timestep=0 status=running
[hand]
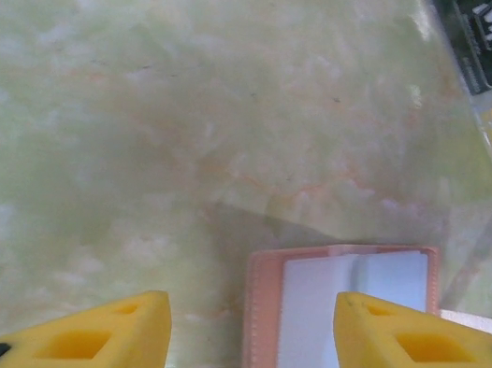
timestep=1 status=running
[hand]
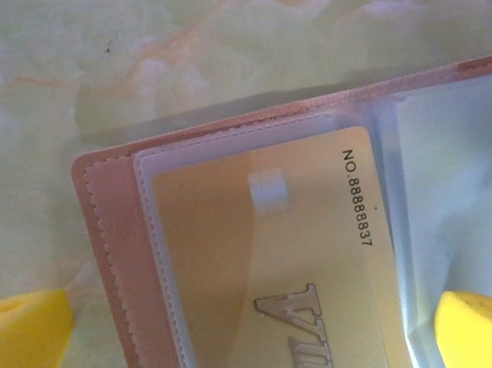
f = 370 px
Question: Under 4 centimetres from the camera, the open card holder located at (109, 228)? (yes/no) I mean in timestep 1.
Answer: No

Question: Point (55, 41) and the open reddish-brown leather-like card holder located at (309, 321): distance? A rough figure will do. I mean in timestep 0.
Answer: About 16 centimetres

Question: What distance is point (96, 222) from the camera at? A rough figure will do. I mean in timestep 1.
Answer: About 10 centimetres

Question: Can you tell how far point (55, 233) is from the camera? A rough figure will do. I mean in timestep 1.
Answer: About 10 centimetres

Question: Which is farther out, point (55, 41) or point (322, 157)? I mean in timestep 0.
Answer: Point (322, 157)

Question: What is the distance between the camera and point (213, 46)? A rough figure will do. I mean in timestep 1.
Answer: About 10 centimetres

